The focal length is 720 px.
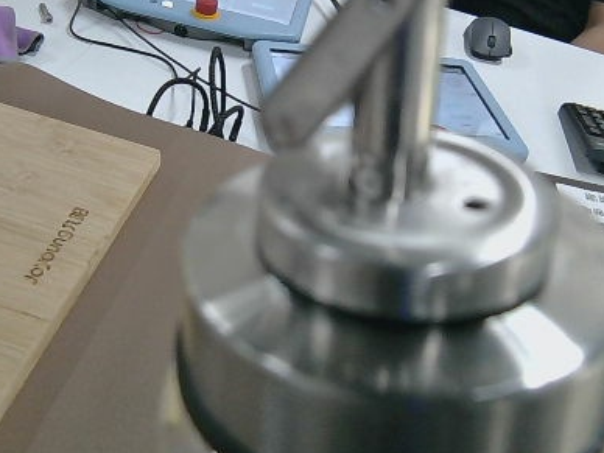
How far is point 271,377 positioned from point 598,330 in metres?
0.074

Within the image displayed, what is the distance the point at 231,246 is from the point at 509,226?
67 mm

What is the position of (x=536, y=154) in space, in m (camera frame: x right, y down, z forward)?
(0.285, -0.088, 0.878)

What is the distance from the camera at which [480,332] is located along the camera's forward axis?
0.515ft

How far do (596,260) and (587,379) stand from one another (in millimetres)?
39

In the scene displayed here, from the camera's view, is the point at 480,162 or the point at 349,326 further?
the point at 480,162

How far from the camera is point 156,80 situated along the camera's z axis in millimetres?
819

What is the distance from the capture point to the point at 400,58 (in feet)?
0.484

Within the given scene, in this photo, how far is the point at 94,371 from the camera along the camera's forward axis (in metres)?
0.397

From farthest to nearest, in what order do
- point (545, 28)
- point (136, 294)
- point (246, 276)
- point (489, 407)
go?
point (545, 28)
point (136, 294)
point (246, 276)
point (489, 407)

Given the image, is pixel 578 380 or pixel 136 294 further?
pixel 136 294

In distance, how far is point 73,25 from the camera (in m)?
0.872

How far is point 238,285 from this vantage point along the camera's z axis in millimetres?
169

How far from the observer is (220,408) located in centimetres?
16.7

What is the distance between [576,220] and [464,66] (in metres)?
0.788

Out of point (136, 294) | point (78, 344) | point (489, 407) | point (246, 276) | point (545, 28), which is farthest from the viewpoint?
point (545, 28)

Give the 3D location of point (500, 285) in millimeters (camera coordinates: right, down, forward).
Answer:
(42, 13, 155)

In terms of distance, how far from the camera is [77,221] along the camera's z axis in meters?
0.454

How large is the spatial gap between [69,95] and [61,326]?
22.8 centimetres

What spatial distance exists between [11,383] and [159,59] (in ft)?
1.850

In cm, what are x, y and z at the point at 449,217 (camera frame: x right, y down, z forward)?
(3.3, -0.2, 16.3)

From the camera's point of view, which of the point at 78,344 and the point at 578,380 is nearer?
the point at 578,380

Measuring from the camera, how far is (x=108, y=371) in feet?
1.309
